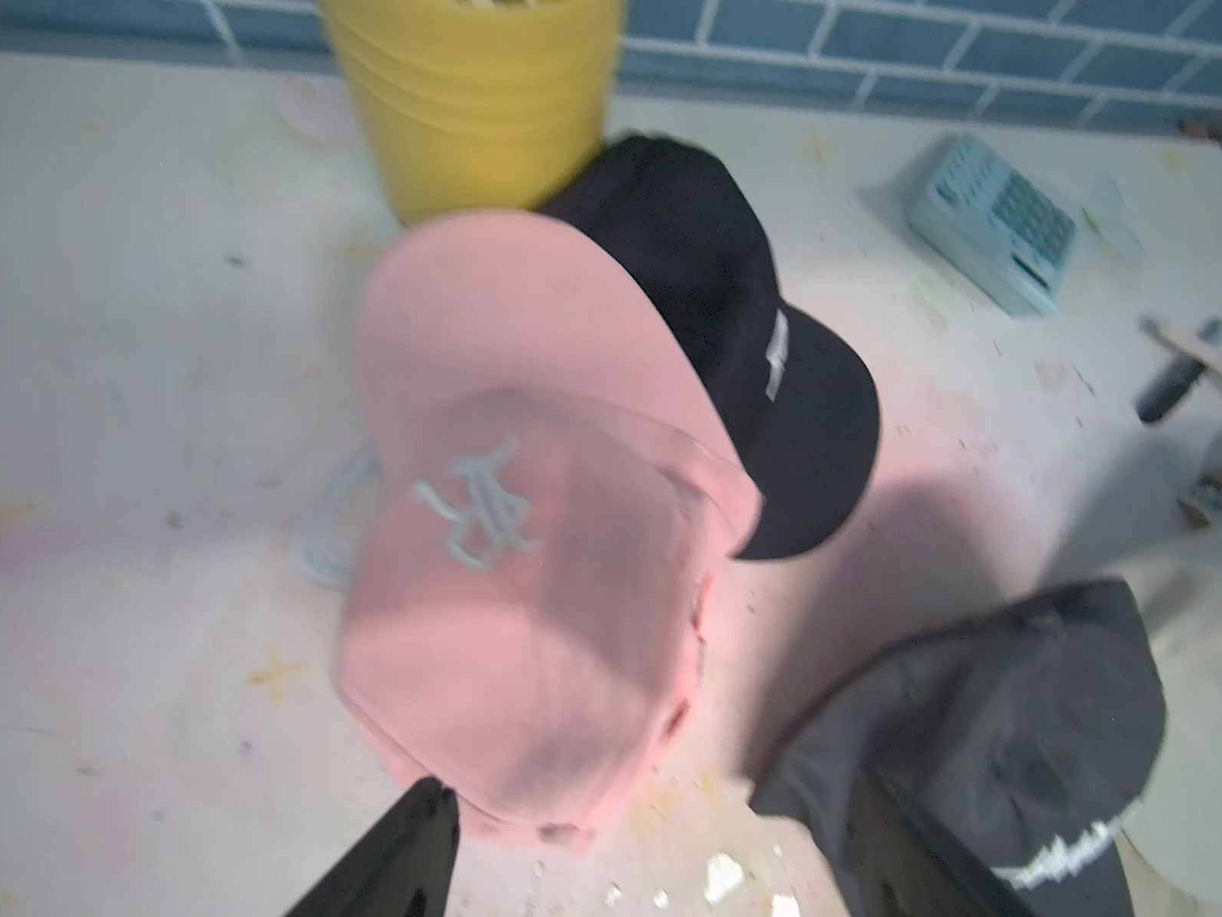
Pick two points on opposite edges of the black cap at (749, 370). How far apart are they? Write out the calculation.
True span ~ 22.5 cm
Endpoints: (618, 141), (839, 526)
Apparent span = sqrt((839 - 618)**2 + (526 - 141)**2) = 444 px
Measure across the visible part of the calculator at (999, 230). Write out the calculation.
True span ~ 12.1 cm
Endpoints: (932, 171), (1061, 284)
Apparent span = sqrt((1061 - 932)**2 + (284 - 171)**2) = 171 px
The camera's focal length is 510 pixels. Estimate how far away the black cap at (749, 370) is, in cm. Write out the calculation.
Depth = focal length * true span / apparent span = 510 * 22.5 / 444 = 25.8 cm
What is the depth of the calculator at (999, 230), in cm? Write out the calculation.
Depth = focal length * true span / apparent span = 510 * 12.1 / 171 = 36.1 cm
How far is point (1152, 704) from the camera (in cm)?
24.3
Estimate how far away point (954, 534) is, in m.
0.333
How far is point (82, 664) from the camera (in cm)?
22.3
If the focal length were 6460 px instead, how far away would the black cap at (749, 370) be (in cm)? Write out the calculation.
Depth = focal length * true span / apparent span = 6460 * 22.5 / 444 = 327.4 cm
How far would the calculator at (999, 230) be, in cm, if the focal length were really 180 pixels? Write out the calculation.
Depth = focal length * true span / apparent span = 180 * 12.1 / 171 = 12.7 cm
